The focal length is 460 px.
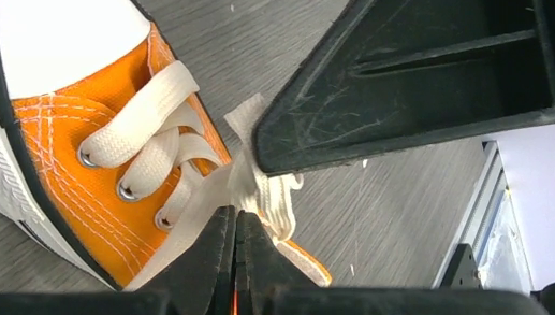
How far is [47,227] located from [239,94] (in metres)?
0.14

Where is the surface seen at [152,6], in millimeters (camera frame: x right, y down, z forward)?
(-59, -71, 216)

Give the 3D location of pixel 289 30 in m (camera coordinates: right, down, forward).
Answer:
(0.007, -0.082, 0.303)

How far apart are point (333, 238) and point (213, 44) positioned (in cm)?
15.4

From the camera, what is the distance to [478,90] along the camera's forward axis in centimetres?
13.7

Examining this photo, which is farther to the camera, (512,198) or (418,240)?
(512,198)

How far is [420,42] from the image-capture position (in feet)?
0.44

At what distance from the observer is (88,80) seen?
0.14 meters

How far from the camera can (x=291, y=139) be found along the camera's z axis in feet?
0.41

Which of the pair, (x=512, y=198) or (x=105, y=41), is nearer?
(x=105, y=41)

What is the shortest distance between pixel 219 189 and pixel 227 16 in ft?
0.49

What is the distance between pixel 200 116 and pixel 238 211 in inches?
2.10

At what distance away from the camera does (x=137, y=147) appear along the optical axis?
0.13 m

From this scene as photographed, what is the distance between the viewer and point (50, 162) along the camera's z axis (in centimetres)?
13.2

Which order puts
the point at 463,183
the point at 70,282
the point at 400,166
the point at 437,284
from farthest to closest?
the point at 463,183
the point at 437,284
the point at 400,166
the point at 70,282

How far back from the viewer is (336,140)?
0.417 ft

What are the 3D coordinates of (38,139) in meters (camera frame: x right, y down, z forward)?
(-0.069, -0.005, 0.129)

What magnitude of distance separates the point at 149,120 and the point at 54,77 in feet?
0.10

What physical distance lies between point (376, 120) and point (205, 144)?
6.5 centimetres

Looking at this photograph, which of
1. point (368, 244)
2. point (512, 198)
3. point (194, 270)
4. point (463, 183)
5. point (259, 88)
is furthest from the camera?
point (512, 198)

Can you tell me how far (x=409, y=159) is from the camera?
16.90 inches

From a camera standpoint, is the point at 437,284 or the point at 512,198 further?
the point at 512,198

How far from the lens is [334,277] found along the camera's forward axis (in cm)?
31.5
